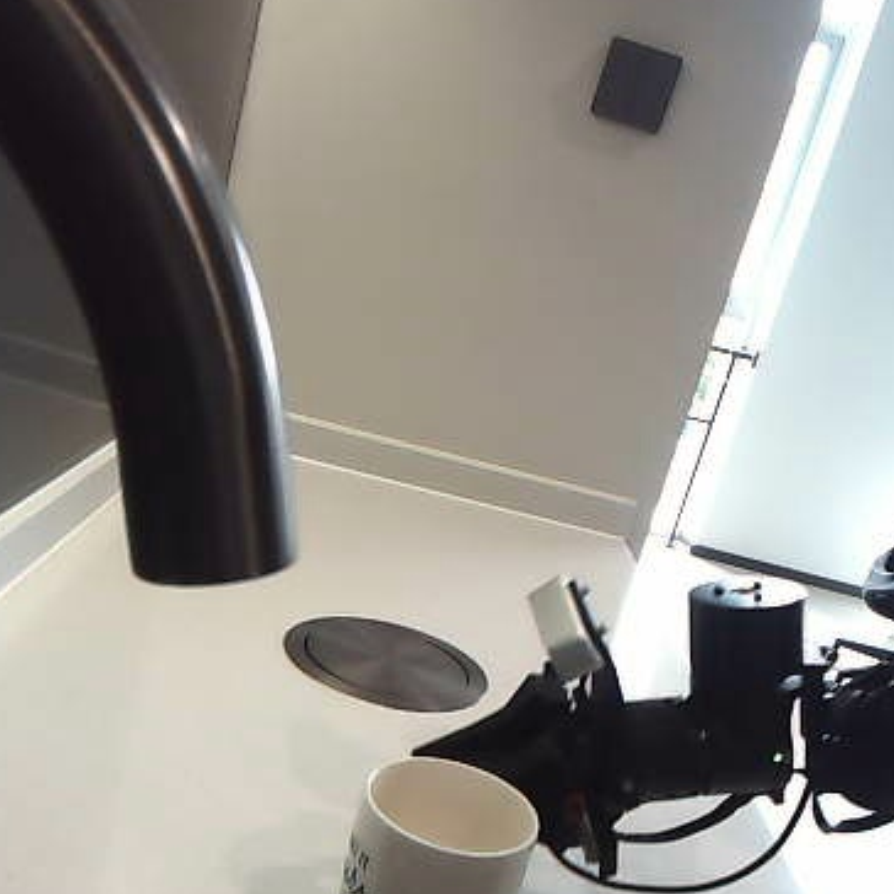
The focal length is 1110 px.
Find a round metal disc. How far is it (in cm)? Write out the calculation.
Location: (384, 661)
Opposite edges: (284, 635), (485, 692)
Apparent span = √((485 - 284)² + (692 - 635)²) = 209 px
Physical span ≈ 16.7 cm
Depth = focal length × physical span / apparent span = 1110 × 16.7 / 209 = 88.7 cm
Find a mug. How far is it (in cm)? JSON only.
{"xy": [433, 882], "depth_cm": 50.5}
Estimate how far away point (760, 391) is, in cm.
427.8
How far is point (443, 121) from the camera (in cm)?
130.0
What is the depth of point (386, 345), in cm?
138.0
